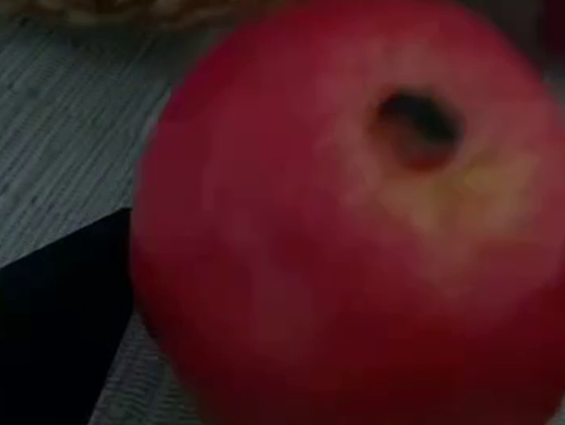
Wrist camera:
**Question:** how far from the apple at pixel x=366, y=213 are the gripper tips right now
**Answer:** ~48 mm

